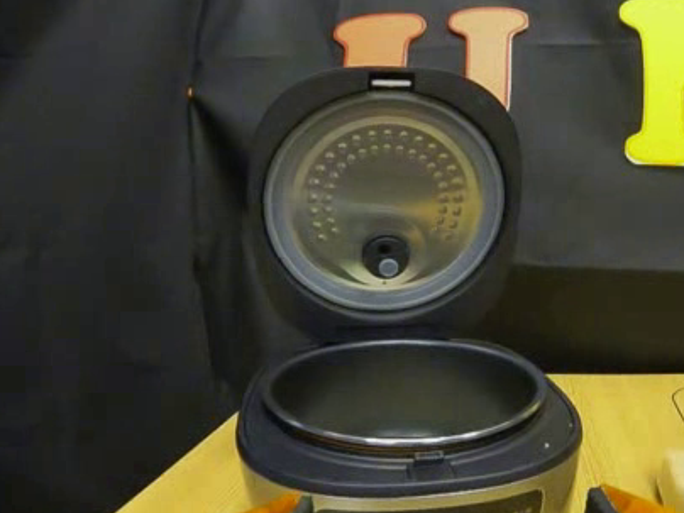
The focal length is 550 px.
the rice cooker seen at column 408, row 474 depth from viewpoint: 9.1 inches
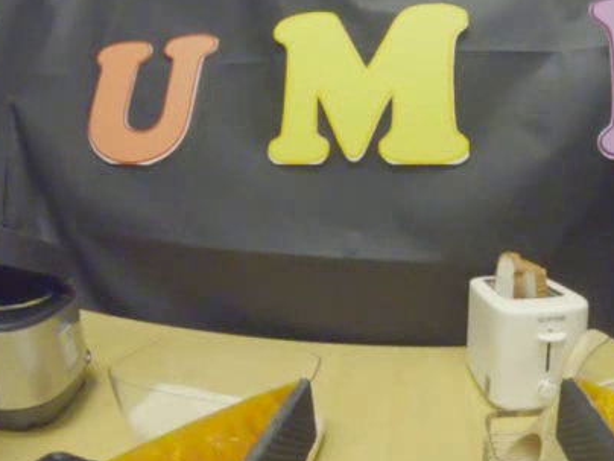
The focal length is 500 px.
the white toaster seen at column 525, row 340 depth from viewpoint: 20.3 inches
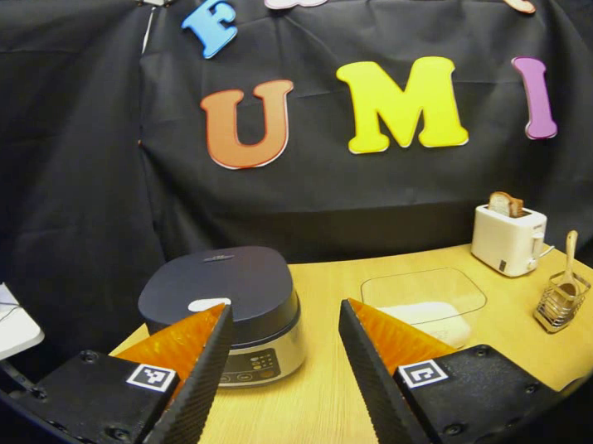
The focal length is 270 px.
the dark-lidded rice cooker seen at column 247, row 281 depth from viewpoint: 13.2 inches
